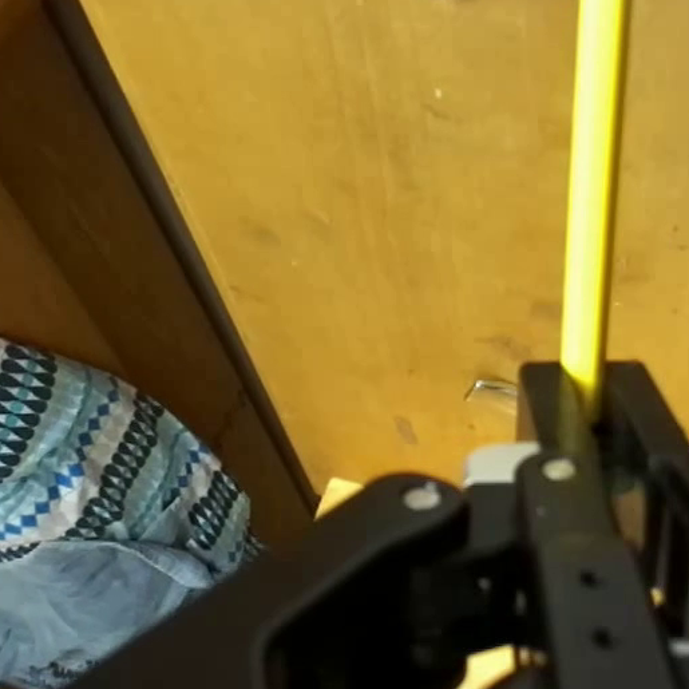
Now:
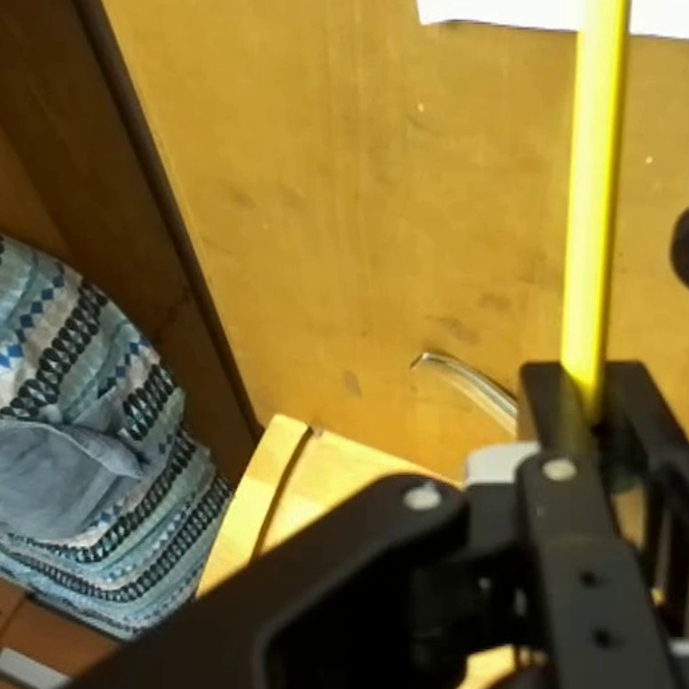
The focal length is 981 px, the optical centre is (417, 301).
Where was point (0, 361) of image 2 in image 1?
[62, 482]
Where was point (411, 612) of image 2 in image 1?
on the gripper
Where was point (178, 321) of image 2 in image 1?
[236, 426]
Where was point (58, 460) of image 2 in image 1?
[128, 579]
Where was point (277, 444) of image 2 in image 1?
hidden
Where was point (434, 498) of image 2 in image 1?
on the gripper
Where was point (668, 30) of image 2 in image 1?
out of view
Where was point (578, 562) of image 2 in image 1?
on the gripper
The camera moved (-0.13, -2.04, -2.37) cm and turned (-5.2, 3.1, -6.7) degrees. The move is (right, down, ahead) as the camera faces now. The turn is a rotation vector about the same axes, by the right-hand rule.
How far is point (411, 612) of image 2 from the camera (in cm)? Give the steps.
Match in image 1: it moves with the camera, so can't triangulate
Depth by eye ≈ 11.8 cm
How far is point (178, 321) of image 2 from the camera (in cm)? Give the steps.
Match in image 1: (236, 426)
Lens distortion: small
Corrected for the turn = (236, 426) rotated by (5.2, -3.1, 6.7) degrees = (174, 312)
Disparity in y = 312 - 321 = -9 px, too small to triangulate
Depth by eye ≈ 205.6 cm
